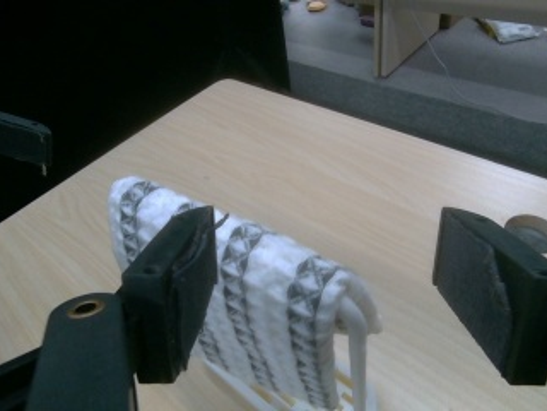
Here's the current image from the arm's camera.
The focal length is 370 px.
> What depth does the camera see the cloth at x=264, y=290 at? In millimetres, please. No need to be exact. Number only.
150
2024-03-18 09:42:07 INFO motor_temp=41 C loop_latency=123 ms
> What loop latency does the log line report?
The log line reports a loop latency of 123 ms.
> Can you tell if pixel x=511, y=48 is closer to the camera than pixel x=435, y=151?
no
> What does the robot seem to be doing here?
The gripper seems to be reaching to pick up or place something on the table.
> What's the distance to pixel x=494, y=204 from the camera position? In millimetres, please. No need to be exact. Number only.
385
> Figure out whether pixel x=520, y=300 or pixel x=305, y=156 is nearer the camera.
pixel x=520, y=300
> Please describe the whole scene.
A light wood table fills most of the view, with a patterned cloth draped over a white stand near the front. Dark gripper fingers come in from both sides. Behind the table there is a grey floor with furniture and a few scattered items.
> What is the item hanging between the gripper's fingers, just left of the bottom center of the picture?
It is a white cloth with dark grey patterned stripes.
